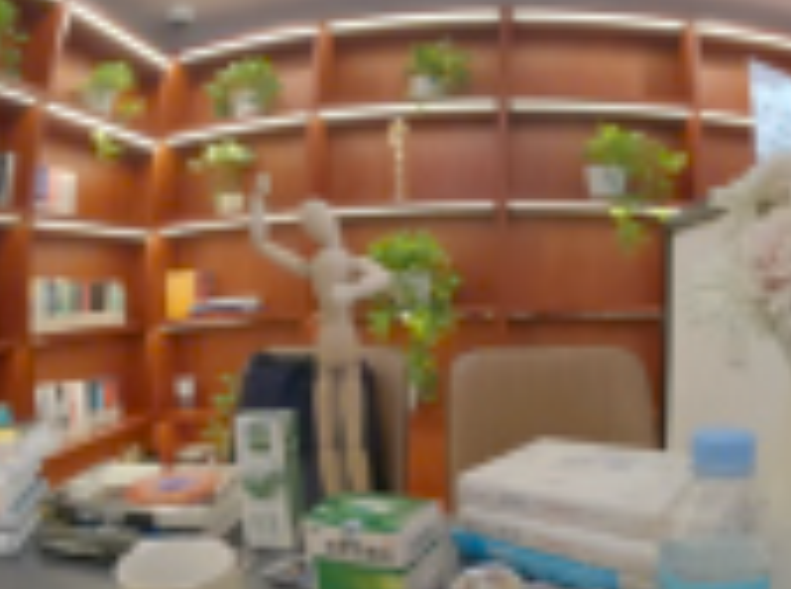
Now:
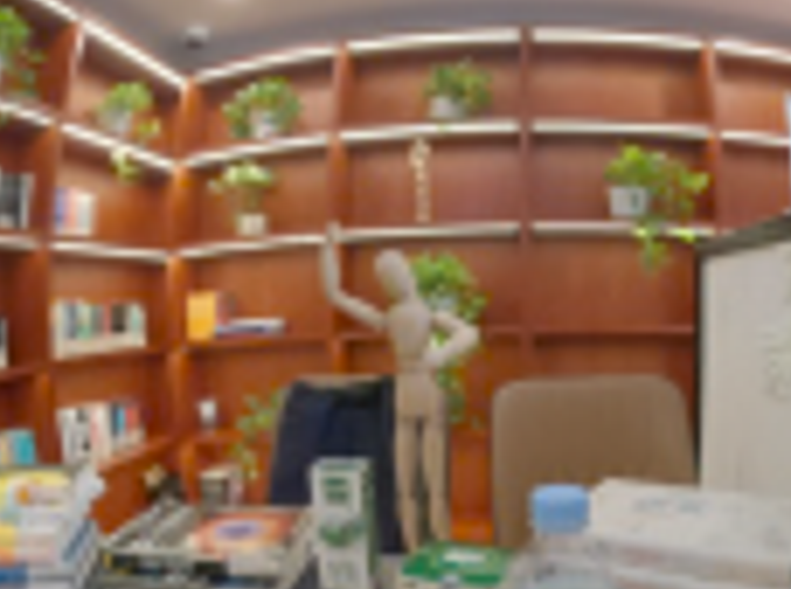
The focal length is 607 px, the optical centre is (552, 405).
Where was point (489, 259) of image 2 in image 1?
[464, 238]
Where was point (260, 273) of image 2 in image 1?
[238, 253]
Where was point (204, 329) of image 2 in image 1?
[183, 308]
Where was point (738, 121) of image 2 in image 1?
[718, 101]
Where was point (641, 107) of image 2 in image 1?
[622, 87]
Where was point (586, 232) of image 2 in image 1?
[562, 210]
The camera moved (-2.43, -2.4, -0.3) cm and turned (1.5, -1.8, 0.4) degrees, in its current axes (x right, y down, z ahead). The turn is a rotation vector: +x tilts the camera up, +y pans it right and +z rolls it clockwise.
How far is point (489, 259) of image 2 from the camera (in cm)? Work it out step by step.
Same point in image 1: (464, 238)
Lens distortion: small
Without the rotation = (464, 238) rotated by (-1.5, 1.8, -0.4) degrees = (483, 256)
Parallax in x = 483 − 489 = -6 px, too small to triangulate
Estimated depth ≈ 252.7 cm
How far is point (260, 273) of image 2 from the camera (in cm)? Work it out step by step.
Same point in image 1: (238, 253)
Lens distortion: too large to triangulate
Estimated depth ≈ 252.0 cm
